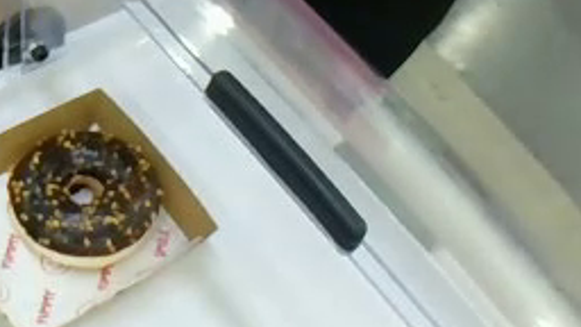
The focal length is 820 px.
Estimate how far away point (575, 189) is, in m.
1.84
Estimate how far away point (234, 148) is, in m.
0.57
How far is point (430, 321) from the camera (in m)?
0.32
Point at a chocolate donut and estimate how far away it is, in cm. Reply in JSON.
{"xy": [85, 194], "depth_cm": 51.1}
